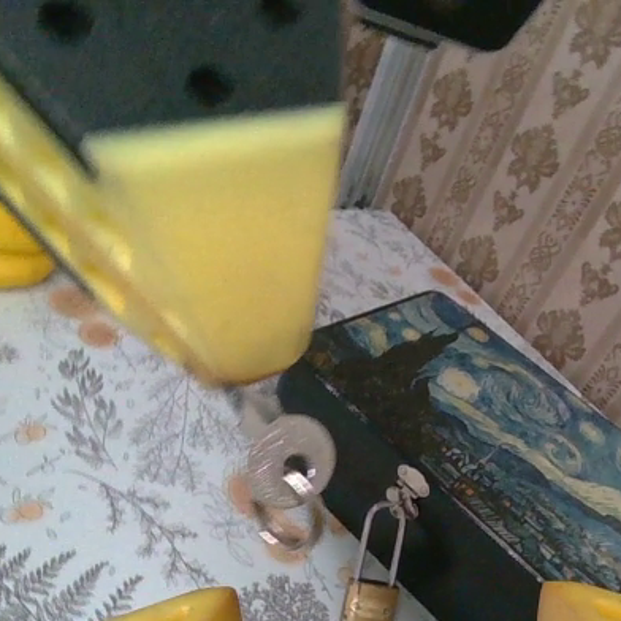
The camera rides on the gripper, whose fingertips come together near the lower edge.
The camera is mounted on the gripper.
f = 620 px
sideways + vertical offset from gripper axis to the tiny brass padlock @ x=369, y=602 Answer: In gripper coordinates, pointing the fingers straight at the tiny brass padlock @ x=369, y=602 calls for a shift of 0.007 metres to the left and 0.190 metres down.
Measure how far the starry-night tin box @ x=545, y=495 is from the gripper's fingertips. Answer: Around 0.293 metres, I'd say.
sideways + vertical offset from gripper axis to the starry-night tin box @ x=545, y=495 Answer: It's 0.097 metres to the right and 0.146 metres down in the gripper's frame.
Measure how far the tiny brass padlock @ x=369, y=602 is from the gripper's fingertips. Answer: Around 0.271 metres, I'd say.
